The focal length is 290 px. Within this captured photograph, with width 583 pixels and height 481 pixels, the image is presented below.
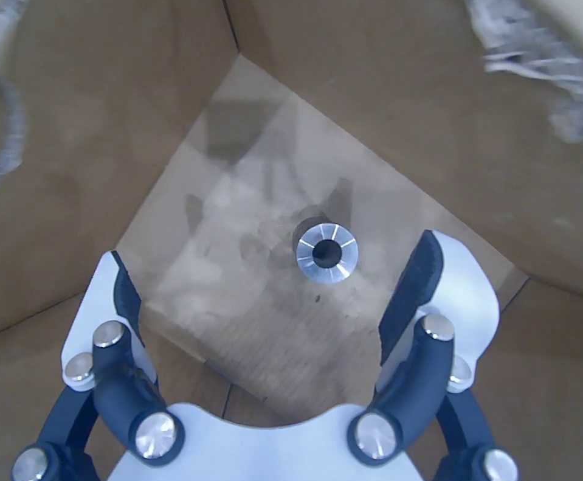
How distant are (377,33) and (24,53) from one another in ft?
0.374

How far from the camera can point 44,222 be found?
0.439 feet

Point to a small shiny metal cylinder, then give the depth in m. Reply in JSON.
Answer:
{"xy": [325, 255], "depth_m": 0.189}

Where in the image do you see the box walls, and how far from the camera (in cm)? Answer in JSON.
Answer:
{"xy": [398, 101], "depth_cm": 13.5}

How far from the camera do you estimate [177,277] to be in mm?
237

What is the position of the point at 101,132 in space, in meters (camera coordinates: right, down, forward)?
(-0.089, -0.050, 0.129)

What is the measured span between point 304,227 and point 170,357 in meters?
0.145

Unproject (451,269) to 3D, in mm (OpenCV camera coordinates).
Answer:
(46, 8, 85)

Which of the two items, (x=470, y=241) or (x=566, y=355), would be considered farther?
(x=470, y=241)

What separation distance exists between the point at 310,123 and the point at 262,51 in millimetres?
61

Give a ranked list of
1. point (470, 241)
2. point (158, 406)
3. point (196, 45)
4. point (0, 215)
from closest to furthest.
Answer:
point (158, 406)
point (0, 215)
point (196, 45)
point (470, 241)

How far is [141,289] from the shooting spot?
0.782ft

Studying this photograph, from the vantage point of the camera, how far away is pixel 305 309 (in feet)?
0.802

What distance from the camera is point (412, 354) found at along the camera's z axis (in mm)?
74

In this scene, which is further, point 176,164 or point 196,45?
point 176,164

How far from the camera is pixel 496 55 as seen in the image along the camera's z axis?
0.077 meters

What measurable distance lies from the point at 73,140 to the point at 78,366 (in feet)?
0.302

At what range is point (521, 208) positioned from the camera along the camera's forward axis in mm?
155

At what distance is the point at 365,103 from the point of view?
15.7 centimetres
